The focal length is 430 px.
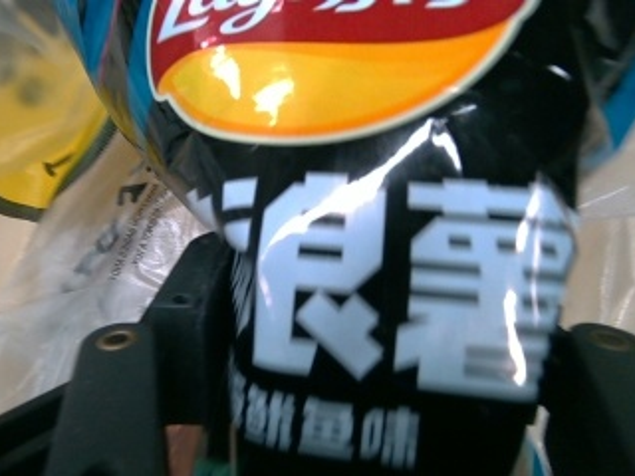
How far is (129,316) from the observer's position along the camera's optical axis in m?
0.17

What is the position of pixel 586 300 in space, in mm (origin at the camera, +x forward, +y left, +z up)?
(155, -93, -22)

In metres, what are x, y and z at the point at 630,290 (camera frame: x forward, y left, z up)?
(0.153, -0.106, -0.018)

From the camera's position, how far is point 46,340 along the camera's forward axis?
0.17 meters

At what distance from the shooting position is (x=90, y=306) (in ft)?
0.56

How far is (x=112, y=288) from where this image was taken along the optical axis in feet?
0.57

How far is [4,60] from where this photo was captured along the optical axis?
0.14 metres

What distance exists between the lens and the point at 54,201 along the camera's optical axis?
175 millimetres

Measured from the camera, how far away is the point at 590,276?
0.16 m

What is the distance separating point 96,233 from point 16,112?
2.15 inches

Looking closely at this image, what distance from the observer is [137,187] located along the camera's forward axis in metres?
0.17

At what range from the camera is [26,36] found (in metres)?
0.14

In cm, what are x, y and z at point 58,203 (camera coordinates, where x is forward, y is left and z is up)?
(17.5, 11.1, 1.5)

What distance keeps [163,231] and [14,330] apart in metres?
0.07

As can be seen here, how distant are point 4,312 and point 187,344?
0.15m
